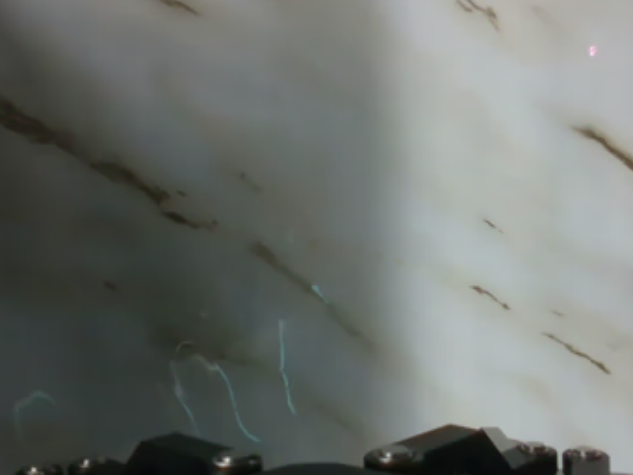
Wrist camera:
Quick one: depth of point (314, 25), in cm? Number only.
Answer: 42.7
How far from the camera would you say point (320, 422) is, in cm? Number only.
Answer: 43.3
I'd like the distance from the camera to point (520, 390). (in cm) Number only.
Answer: 43.3
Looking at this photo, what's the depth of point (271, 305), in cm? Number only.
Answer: 43.2
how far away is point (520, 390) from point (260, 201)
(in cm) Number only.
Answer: 16.5
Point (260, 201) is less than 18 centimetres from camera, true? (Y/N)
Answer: N
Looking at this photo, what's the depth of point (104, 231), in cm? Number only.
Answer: 43.0
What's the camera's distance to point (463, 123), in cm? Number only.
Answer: 42.9
